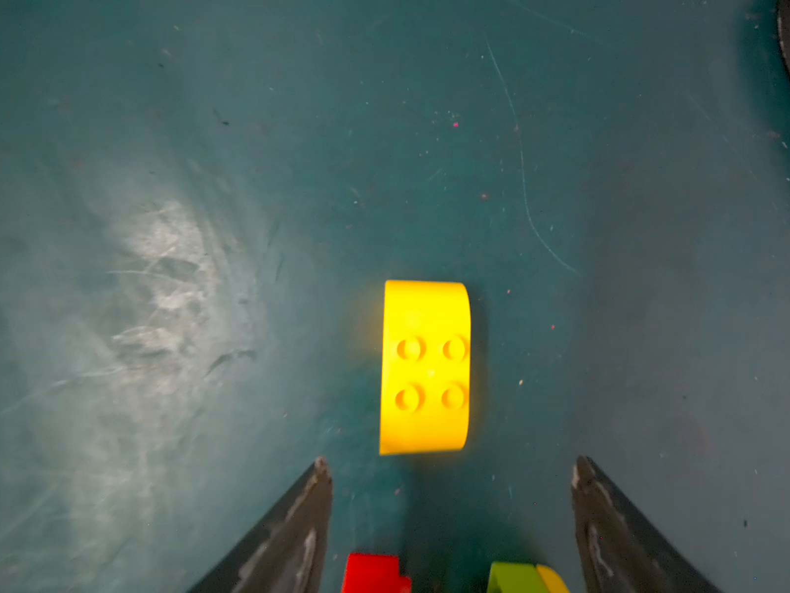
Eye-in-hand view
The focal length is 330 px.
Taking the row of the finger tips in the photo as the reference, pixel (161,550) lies below it.
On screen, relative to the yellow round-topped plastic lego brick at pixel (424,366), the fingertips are lower.
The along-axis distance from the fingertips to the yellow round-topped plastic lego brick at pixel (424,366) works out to 3.1 centimetres.
